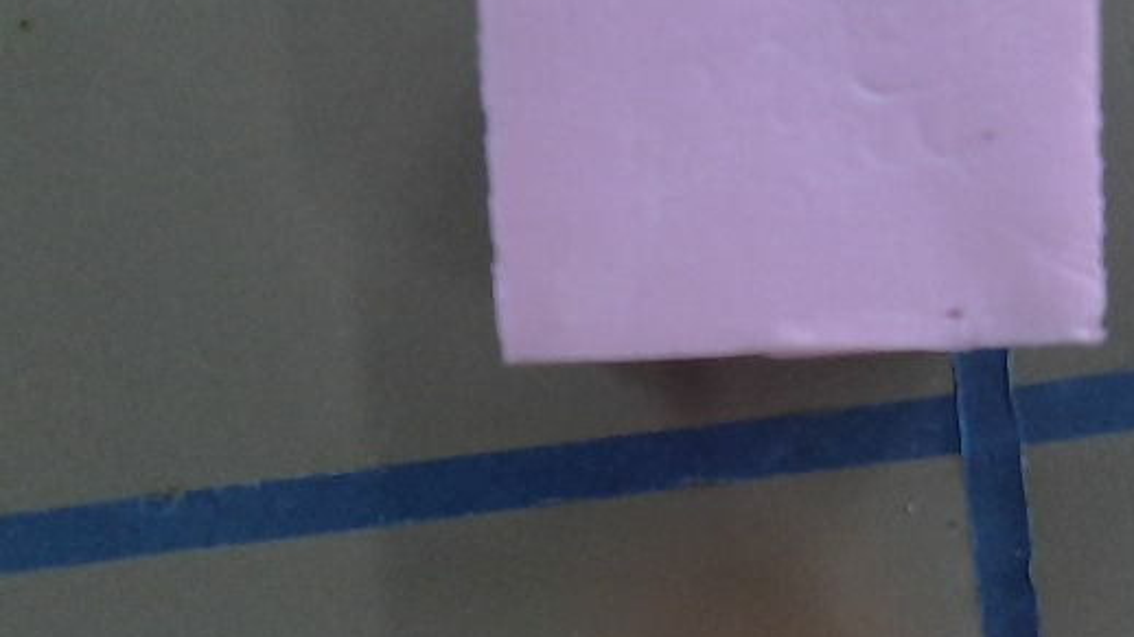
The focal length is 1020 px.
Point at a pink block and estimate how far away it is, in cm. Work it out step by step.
Pixel: (795, 106)
Opposite edges: (488, 120), (1097, 104)
Span in the image = √((1097 − 488)² + (120 − 104)²) = 609 px
Physical span ≈ 6.2 cm
Depth = focal length × physical span ÷ span in the image = 1020 × 6.2 ÷ 609 = 10.4 cm
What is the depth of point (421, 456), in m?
0.165
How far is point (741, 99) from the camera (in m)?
0.104
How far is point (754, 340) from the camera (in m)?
0.106
